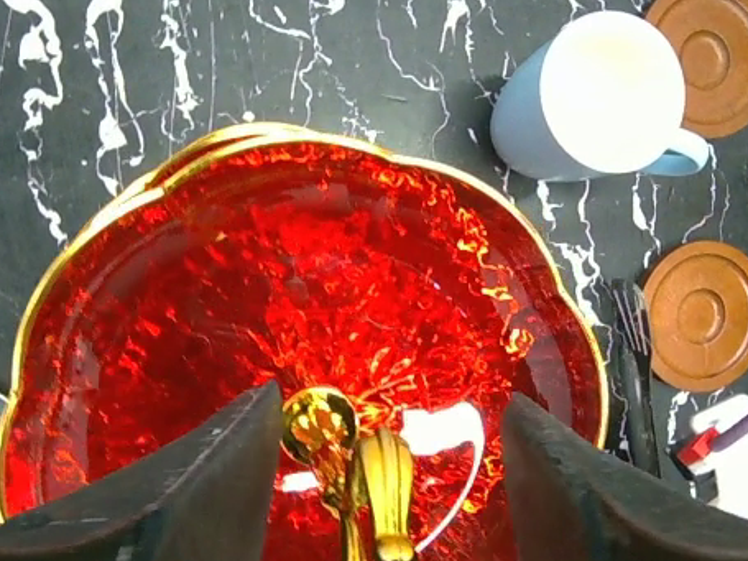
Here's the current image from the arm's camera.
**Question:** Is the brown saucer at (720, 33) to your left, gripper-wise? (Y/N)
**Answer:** N

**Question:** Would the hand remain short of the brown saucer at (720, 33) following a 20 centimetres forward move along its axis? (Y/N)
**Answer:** Y

